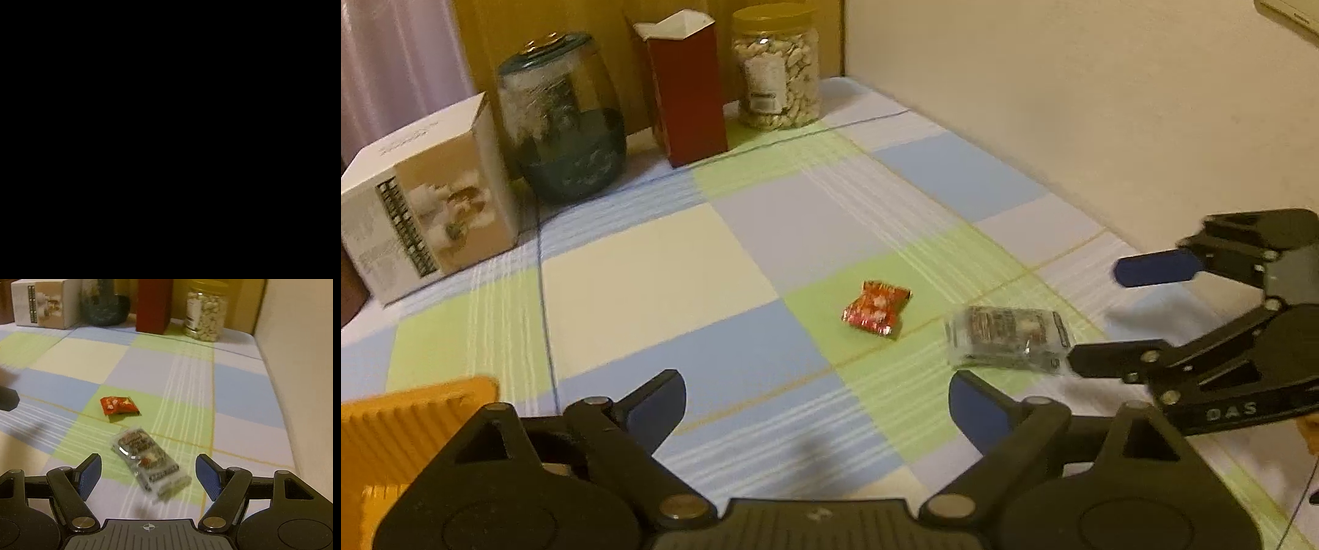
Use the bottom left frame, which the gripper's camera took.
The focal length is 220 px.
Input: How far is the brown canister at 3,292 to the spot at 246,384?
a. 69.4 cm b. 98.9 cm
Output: a.
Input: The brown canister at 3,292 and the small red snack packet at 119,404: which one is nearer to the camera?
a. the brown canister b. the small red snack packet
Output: b.
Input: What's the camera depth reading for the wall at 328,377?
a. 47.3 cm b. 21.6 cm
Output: b.
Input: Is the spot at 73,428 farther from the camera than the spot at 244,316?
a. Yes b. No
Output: b.
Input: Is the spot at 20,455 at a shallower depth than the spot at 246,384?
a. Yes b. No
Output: a.
